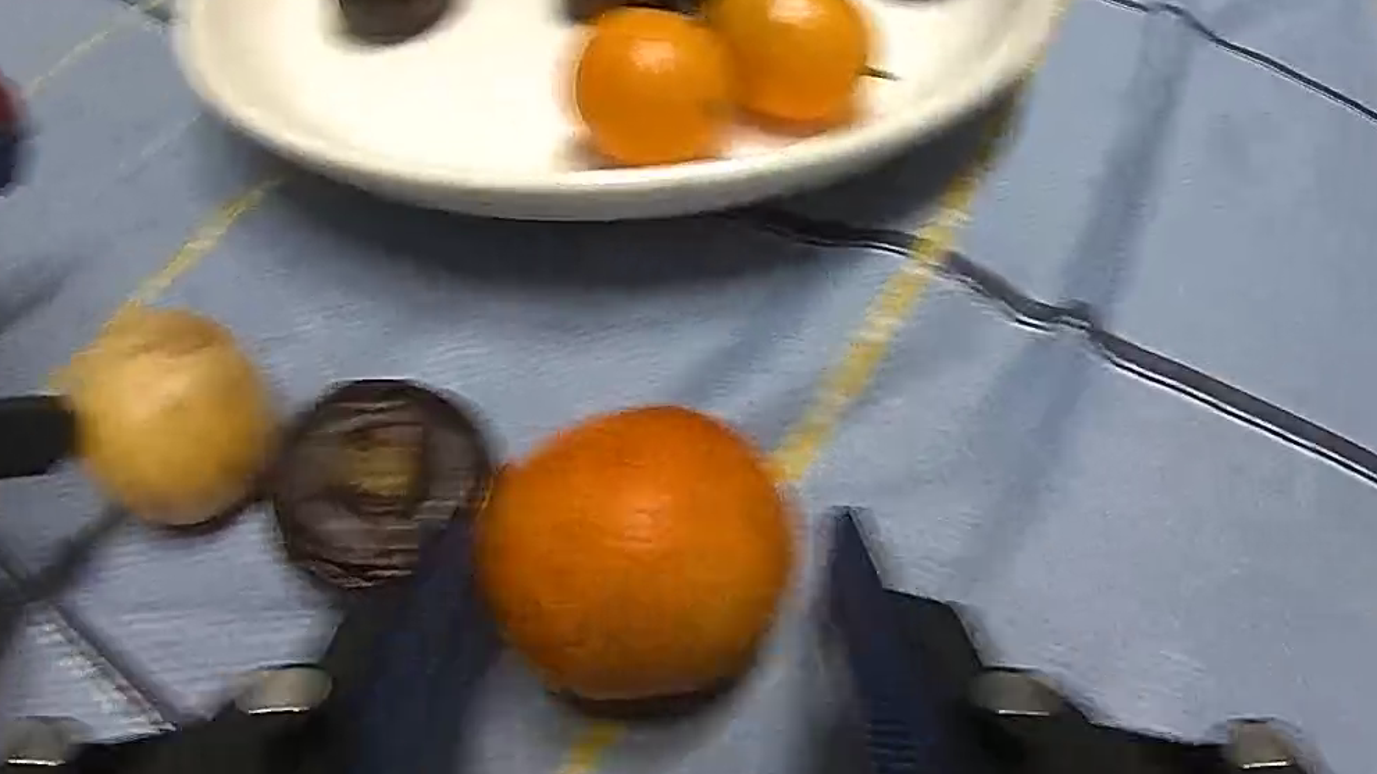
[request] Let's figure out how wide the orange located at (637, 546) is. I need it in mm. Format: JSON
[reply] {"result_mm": 43}
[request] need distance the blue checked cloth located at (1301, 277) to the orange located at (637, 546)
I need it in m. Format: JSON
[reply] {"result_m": 0.188}
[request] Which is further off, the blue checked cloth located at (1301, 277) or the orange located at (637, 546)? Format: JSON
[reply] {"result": "blue checked cloth"}
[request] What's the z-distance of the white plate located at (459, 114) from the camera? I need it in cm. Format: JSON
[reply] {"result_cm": 21.3}
